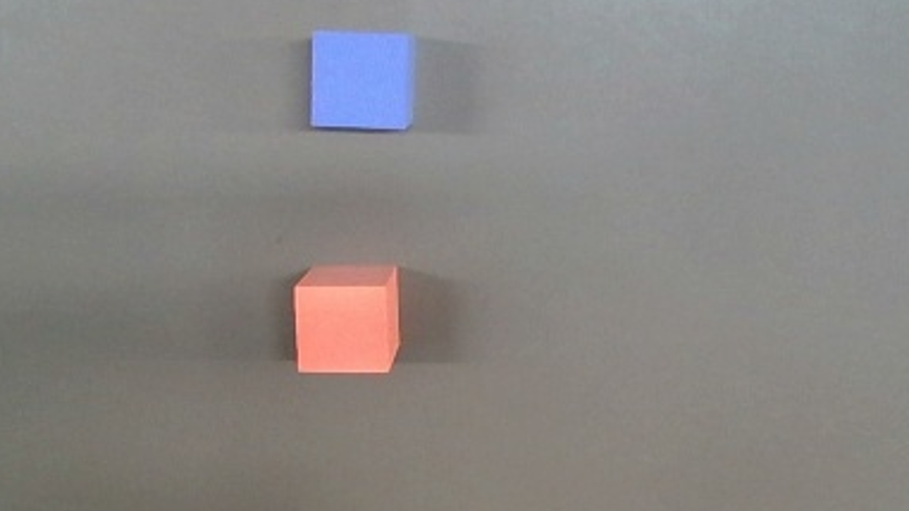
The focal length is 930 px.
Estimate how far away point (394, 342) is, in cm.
64.7
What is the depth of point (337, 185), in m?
0.660
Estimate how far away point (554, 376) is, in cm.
67.8
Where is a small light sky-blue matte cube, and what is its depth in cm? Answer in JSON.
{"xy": [361, 70], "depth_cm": 58.2}
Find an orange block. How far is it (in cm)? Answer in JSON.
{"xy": [344, 302], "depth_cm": 61.4}
